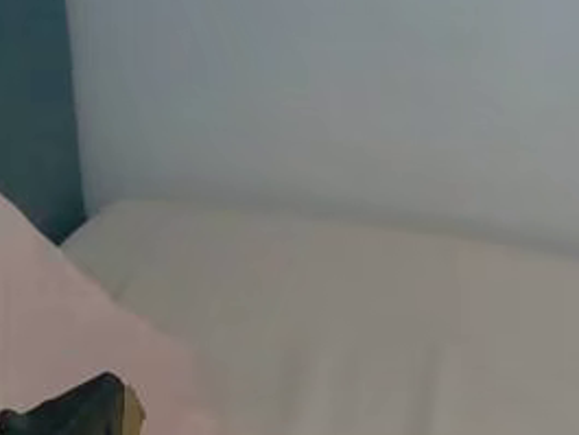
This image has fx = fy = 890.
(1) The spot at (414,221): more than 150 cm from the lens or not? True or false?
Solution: False.
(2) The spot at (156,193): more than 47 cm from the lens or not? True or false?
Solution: True.
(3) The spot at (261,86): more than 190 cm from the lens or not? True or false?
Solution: False.
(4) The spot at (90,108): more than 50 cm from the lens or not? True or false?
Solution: True.
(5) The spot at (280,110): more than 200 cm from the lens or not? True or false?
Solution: False.
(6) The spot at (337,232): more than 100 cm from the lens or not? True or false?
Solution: False.
